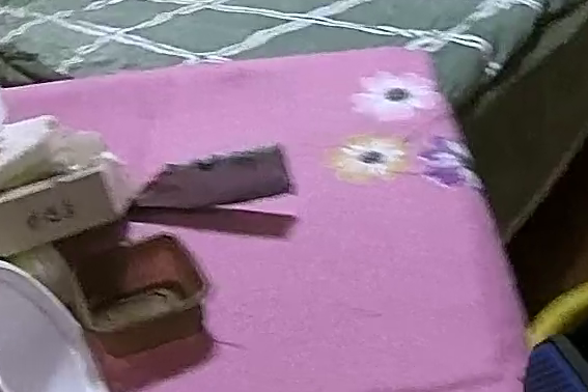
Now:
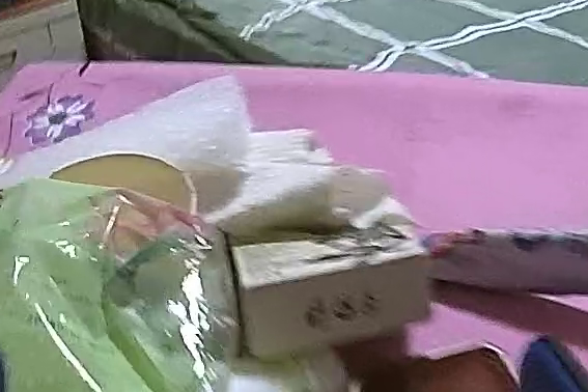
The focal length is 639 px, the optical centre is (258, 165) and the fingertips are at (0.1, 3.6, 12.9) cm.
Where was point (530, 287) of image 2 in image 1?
[218, 200]
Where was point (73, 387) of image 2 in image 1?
out of view
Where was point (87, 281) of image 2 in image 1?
out of view
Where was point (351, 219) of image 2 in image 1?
[69, 165]
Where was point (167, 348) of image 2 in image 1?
out of view
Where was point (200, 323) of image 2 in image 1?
out of view
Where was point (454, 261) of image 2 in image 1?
[161, 191]
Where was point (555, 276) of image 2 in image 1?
[233, 187]
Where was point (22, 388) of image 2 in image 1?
out of view
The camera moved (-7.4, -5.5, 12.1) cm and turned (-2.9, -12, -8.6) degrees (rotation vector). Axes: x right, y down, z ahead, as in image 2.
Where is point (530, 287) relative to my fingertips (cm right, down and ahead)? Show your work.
In image 1: (218, 200)
Lens distortion: too large to triangulate
Depth ≈ 28.8 cm
Right of the camera ≈ 13.3 cm
Down from the camera ≈ 6.0 cm
Offset = (right, down, depth) − fingertips = (13.3, 6.0, 28.8) − (0.1, 3.6, 12.9) = (13.2, 2.4, 15.9) cm
Is that point where the fingertips would close? no
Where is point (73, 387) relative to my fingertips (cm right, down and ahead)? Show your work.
In image 1: out of view, so can't triangulate
Depth ≈ 18.5 cm
Right of the camera ≈ -5.8 cm
Down from the camera ≈ 6.9 cm
Offset = (right, down, depth) − fingertips = (-5.8, 6.9, 18.5) − (0.1, 3.6, 12.9) = (-5.9, 3.3, 5.6) cm
Is that point where the fingertips would close? no
